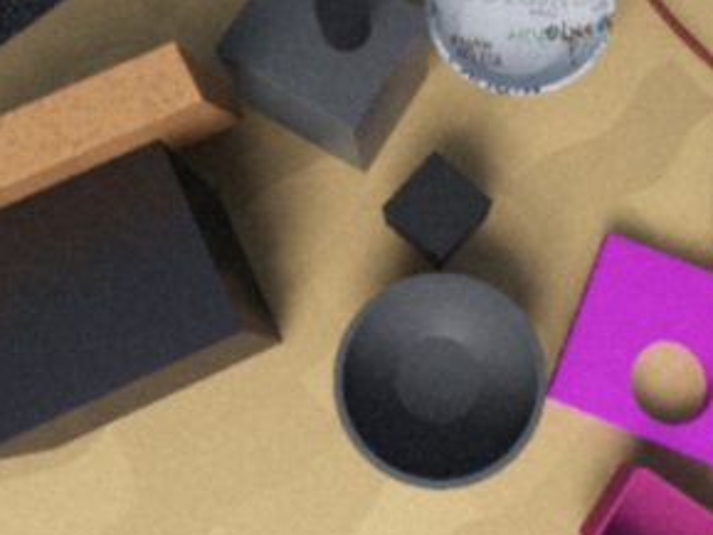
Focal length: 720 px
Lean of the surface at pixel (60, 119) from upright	71 deg
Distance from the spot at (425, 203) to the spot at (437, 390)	8.3 centimetres
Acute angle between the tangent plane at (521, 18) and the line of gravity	90 deg
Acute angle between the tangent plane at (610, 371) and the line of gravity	90 deg
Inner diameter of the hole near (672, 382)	3.7 centimetres
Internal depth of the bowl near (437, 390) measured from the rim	3.3 centimetres
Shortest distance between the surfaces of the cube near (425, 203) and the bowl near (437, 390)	0.7 centimetres
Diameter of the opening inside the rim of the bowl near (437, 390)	7.8 centimetres
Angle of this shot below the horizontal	80 deg
